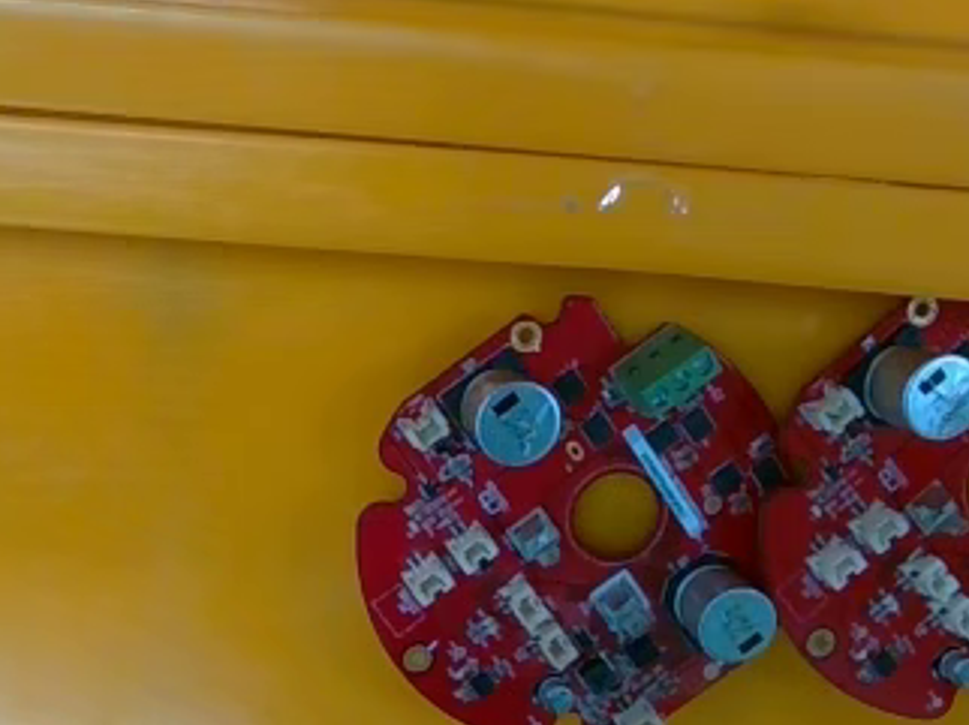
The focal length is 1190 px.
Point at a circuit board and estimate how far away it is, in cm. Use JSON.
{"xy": [486, 594], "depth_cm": 24.2}
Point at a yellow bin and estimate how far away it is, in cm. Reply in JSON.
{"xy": [64, 103], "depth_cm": 16.0}
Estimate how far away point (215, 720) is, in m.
0.268
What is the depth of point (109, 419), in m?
0.243
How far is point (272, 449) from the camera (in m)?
0.245
